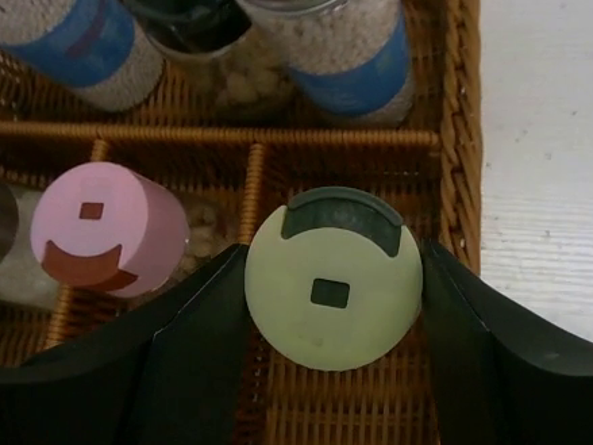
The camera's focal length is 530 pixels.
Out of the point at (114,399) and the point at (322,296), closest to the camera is the point at (114,399).
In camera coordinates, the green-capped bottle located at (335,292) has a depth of 12.3cm.
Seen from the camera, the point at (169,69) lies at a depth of 34.1cm.
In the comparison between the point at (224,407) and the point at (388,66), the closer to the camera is the point at (224,407).
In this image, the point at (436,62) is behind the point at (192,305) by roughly 19.3cm.
